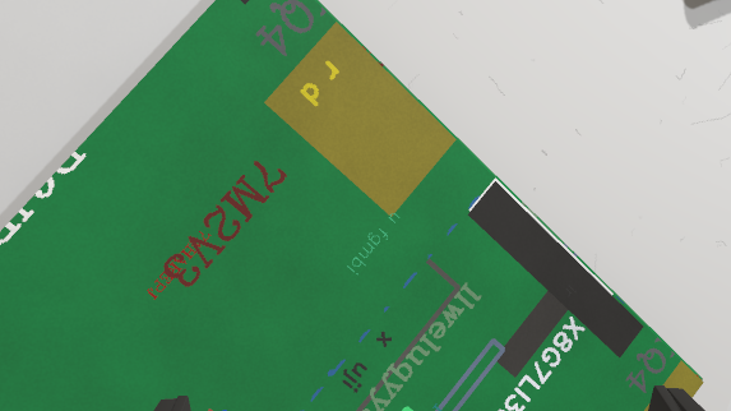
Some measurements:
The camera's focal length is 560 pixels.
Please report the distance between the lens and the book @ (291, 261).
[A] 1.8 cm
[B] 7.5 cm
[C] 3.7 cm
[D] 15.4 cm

D

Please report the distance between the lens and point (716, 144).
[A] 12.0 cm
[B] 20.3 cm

B

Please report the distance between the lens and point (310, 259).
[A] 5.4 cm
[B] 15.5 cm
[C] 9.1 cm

B

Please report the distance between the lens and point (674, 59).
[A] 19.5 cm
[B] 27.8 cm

A

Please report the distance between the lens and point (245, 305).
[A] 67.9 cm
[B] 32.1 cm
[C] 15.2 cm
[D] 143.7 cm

C

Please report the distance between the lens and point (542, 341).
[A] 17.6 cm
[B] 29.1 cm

A

